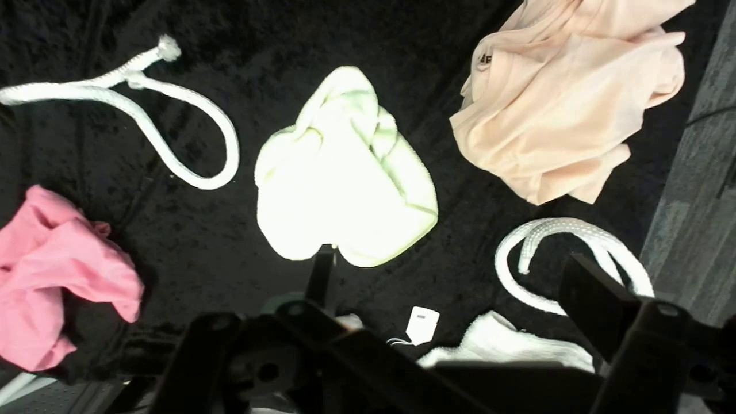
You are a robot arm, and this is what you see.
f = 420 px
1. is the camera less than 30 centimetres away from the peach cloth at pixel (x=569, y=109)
No.
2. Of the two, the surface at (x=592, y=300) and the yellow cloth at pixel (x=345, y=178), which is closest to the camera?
The surface at (x=592, y=300) is closer to the camera.
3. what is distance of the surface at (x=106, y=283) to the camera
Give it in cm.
51.0 centimetres or so.
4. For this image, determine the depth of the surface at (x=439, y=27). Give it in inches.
The surface at (x=439, y=27) sits about 16.2 inches away.
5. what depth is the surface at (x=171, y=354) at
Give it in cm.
57.4 centimetres, roughly.
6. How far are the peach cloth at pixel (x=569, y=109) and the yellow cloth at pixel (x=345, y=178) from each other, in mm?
Close to 210 millimetres.
